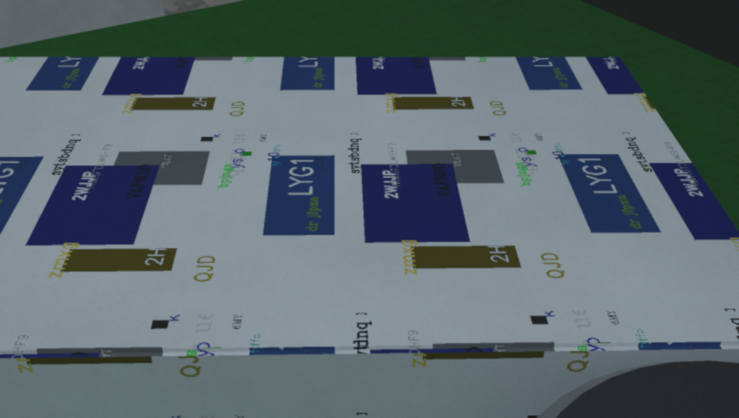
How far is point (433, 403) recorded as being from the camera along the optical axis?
0.169 m

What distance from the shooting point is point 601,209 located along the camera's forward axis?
0.202 metres

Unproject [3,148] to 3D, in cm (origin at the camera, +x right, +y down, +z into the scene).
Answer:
(-9.4, -1.6, 22.2)

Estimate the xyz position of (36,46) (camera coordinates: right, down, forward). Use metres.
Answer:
(-0.139, -0.068, 0.359)

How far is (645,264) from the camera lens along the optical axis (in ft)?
0.605

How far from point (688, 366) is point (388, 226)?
0.231 feet

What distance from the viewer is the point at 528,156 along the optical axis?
0.222m

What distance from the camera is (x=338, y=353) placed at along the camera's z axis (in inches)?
6.35

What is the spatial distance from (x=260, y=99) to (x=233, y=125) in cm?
1.7

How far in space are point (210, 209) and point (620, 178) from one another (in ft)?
0.329

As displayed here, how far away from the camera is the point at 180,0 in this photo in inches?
92.67

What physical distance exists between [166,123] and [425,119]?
71 mm

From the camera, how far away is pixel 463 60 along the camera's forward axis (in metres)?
0.272

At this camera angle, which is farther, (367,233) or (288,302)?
(367,233)

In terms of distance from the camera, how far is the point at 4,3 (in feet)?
3.672

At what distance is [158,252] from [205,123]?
0.059 m

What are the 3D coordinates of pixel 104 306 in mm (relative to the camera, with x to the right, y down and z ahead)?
(-52, 19, 170)

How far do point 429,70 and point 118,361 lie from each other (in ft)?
0.467

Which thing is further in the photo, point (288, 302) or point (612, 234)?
point (612, 234)

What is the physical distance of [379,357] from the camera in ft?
0.532
